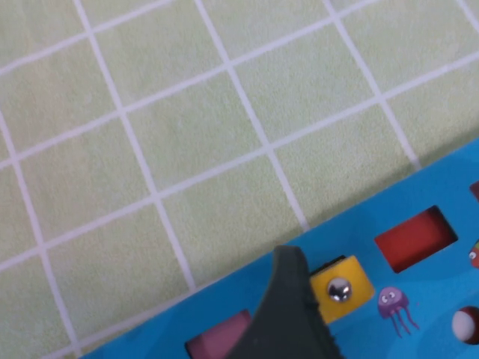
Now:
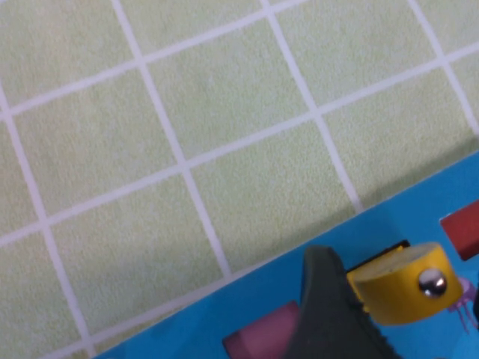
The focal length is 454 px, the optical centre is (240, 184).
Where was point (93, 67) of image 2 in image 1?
[84, 118]
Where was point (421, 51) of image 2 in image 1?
[359, 91]
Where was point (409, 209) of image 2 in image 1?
[345, 228]
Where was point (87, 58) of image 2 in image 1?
[79, 111]
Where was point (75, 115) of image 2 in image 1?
[69, 158]
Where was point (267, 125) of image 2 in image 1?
[227, 159]
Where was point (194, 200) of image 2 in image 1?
[165, 226]
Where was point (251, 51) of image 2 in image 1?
[213, 98]
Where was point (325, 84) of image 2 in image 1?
[276, 123]
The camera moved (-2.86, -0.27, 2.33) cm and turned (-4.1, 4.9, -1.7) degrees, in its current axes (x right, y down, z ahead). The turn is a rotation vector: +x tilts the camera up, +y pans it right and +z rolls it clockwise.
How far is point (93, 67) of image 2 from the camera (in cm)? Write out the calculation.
Same point in image 1: (84, 118)
Lens distortion: small
Corrected for the turn = (84, 118) rotated by (4.1, -4.9, 1.7) degrees = (39, 76)
Shift in x = 39 − 93 = -54 px
Pixels from centre = 39 − 240 = -201 px
Depth = (focal length × move right − pixels from centre × move ahead) ÷ shift = (454 × (-2.86) − (-201) × 2.33) ÷ (-54) = (-1298.44 − (-468.33)) ÷ (-54) = -830.11 ÷ (-54) = 15.4 cm
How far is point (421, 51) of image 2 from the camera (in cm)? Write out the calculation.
Same point in image 1: (359, 91)
Lens distortion: small
Corrected for the turn = (359, 91) rotated by (4.1, -4.9, 1.7) degrees = (323, 62)
Shift in x = 323 − 421 = -98 px
Pixels from centre = 323 − 240 = 83 px
Depth = (focal length × move right − pixels from centre × move ahead) ÷ shift = (454 × (-2.86) − 83 × 2.33) ÷ (-98) = (-1298.44 − 193.39) ÷ (-98) = -1491.83 ÷ (-98) = 15.2 cm
